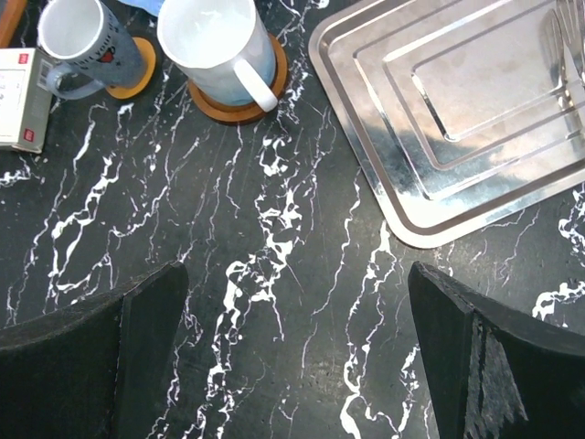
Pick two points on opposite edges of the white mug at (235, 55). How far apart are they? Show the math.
True size: about 9.8 cm
Edge pixels: (167, 55), (274, 55)
Size in pixels = 274 - 167 = 107 px
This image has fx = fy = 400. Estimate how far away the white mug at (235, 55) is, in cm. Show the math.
Depth = focal length * true size / size in pixels = 400 * 9.8 / 107 = 36.6 cm
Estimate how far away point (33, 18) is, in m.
0.49
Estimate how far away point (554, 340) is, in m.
0.07
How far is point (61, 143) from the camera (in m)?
0.46
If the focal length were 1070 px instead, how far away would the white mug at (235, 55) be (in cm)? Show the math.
Depth = focal length * true size / size in pixels = 1070 * 9.8 / 107 = 98.0 cm
